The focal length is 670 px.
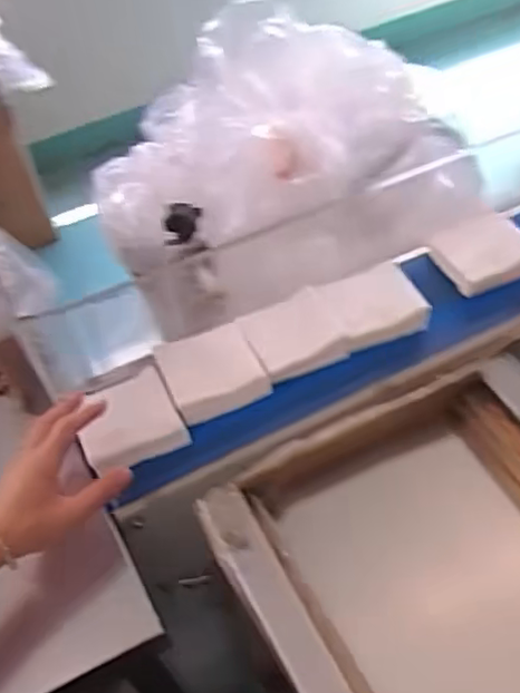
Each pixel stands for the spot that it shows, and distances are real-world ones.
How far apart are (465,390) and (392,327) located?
158 millimetres

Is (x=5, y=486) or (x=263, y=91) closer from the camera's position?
(x=5, y=486)

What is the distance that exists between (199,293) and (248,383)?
116 mm

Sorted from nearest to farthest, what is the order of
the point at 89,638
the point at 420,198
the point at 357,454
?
1. the point at 357,454
2. the point at 89,638
3. the point at 420,198

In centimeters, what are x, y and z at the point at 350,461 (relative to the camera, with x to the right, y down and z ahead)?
(8.7, 11.1, 63.0)

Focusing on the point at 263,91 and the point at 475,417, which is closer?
the point at 475,417

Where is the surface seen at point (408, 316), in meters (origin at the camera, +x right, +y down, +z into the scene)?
(0.167, -0.030, 0.763)

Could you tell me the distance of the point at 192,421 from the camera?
0.697 m

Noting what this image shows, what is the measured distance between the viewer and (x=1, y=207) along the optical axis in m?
2.075

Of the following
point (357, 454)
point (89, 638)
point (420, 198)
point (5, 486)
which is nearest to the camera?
point (5, 486)

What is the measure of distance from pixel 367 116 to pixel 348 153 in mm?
81

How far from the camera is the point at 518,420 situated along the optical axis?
575mm

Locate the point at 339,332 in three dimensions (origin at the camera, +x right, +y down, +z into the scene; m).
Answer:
(0.089, -0.012, 0.754)

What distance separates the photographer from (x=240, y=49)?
136.4 cm

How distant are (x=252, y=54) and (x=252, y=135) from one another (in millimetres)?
334

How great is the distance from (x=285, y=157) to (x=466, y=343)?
19.47 inches

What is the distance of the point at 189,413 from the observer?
0.696 meters

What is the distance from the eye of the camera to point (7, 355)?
697mm

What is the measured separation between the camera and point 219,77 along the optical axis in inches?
46.95

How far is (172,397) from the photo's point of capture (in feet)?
2.290

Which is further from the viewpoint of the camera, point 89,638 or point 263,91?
point 263,91

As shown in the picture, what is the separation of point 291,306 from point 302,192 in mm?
427

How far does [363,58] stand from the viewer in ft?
4.170
